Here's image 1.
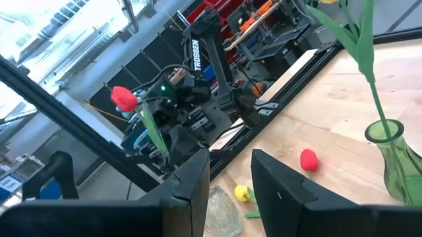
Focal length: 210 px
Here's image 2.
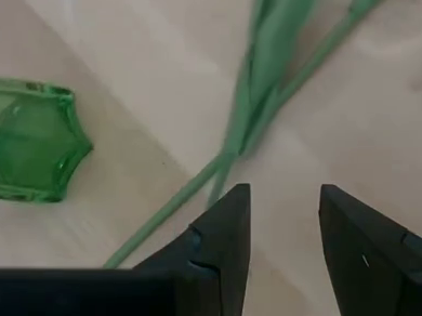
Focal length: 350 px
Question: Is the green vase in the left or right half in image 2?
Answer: left

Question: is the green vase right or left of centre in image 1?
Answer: right

